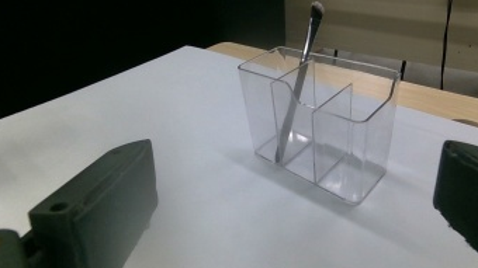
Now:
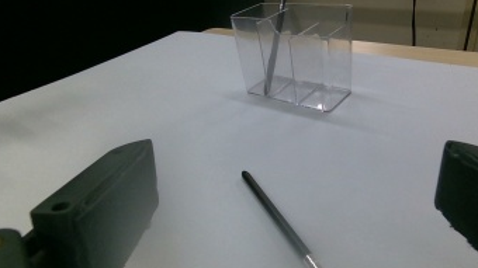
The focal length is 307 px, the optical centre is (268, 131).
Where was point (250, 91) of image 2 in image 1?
[258, 153]
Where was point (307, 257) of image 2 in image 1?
out of view
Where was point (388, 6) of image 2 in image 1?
[418, 17]
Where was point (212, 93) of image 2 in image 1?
[213, 147]
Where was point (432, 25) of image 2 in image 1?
[465, 42]
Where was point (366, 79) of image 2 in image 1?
[404, 150]
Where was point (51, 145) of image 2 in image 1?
[14, 207]
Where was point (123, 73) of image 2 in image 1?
[117, 101]
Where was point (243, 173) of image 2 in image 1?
out of view
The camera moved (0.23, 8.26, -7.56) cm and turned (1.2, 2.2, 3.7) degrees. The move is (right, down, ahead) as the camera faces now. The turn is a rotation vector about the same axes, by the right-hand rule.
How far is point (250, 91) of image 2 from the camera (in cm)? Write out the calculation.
In image 1: (258, 153)
Lens distortion: small
With the camera's turn undone = (258, 153) rotated by (-1.2, -2.2, -3.7) degrees = (248, 161)
Parallax in y = 161 - 91 = 70 px
Pixels from centre = 161 - 131 = 30 px
Depth = (focal length · move down - pixels from centre · move ahead) / parallax = (307 · 8.26 - 30 · (-7.56)) / 70 = (2535.82 - (-226.8)) / 70 = 2762.62 / 70 = 39.5 cm
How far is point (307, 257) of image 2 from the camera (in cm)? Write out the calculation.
In image 1: out of view, so can't triangulate
Depth ≈ 19.3 cm
